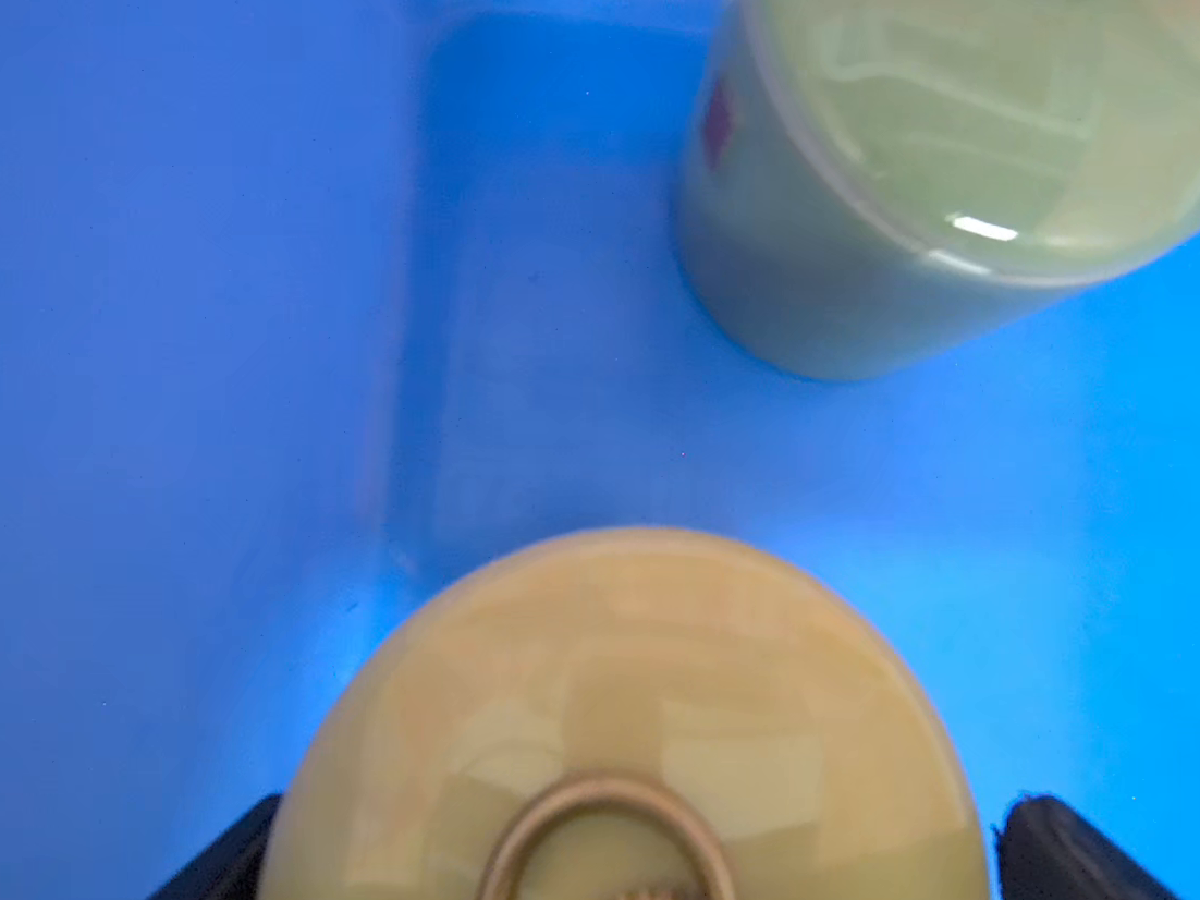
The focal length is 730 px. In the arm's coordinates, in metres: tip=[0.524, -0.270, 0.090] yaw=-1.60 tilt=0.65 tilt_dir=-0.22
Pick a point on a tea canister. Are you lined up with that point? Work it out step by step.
Tea canister: pixel (623, 777)
Where the gripper would land, going straight down: (655, 838)
Gap right in the picture ≈ -0.007 m
Gap up in the picture ≈ 0.017 m
Picture right, in the arm's axes = (cos(yaw), sin(yaw)) = (cos(-1.60), sin(-1.60)) = (-0.029, -1.000)
Picture up, in the arm's axes = (-sin(yaw), cos(yaw)) = (1.000, -0.029)
Move = gap right · picture right + gap up · picture up = -0.007 · (-0.029, -1.000) + 0.017 · (1.000, -0.029) = (0.017, 0.007) m
New position = tip + move = (0.524, -0.270) + (0.017, 0.007) = (0.541, -0.263) m
Distance to move = √(0.017² + 0.007²) = 0.018 m
Lined up (within 0.02 m)? 0.018 < 0.02, so yes
